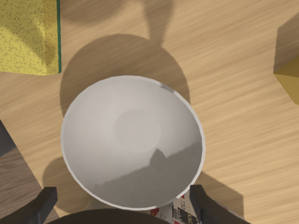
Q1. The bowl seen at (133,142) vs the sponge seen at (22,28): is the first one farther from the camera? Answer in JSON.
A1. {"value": true}

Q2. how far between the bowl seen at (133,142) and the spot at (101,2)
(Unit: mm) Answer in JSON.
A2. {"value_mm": 169}

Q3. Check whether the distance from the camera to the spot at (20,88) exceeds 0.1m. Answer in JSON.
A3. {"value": true}

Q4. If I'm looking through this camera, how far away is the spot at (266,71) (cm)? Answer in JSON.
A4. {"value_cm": 22.2}

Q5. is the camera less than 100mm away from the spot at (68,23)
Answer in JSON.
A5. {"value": false}

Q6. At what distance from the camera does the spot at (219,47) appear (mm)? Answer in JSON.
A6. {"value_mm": 220}

